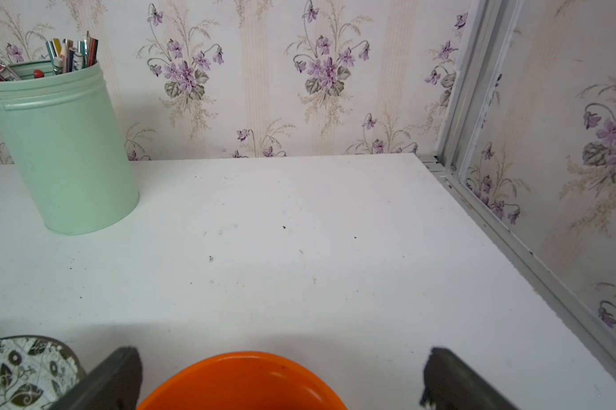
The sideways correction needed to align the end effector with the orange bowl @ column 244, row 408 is 1.7 centimetres to the left.
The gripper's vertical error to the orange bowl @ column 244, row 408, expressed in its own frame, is 7.6 centimetres down.
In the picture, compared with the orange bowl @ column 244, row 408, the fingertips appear higher.
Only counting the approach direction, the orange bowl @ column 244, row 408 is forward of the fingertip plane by 3.1 centimetres.
